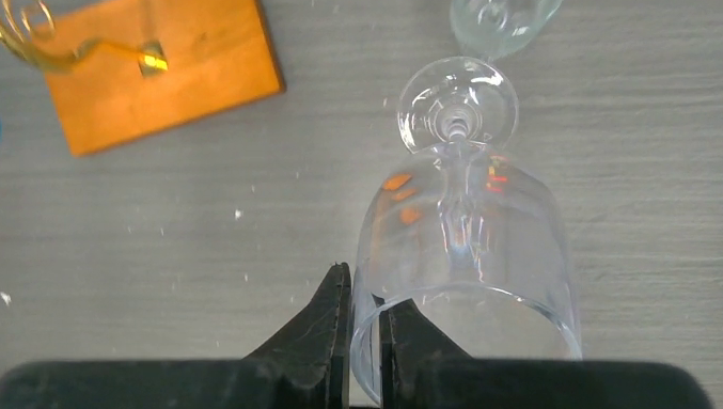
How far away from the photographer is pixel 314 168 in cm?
42.8

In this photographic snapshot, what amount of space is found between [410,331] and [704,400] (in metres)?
0.060

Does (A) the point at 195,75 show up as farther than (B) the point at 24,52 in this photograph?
Yes

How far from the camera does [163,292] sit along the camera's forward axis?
464 mm

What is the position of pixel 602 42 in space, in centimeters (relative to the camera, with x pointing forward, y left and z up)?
(38.2, -20.1, 13.5)

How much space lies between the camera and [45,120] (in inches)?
18.18

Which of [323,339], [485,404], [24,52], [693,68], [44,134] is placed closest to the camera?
[485,404]

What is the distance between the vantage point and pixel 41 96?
459 millimetres

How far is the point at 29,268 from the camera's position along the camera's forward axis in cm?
48.4

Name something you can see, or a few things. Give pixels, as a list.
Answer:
- wine glass (466,245)
- small glass (509,3)

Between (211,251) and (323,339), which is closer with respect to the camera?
(323,339)

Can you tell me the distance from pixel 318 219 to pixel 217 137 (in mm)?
122

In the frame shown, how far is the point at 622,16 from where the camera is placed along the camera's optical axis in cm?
37.8

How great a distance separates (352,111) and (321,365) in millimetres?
362

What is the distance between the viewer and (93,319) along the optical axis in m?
0.480

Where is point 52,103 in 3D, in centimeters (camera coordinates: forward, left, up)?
(45.8, 29.9, 9.8)

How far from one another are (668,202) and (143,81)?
1.551ft

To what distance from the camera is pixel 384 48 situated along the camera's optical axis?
40.8 cm
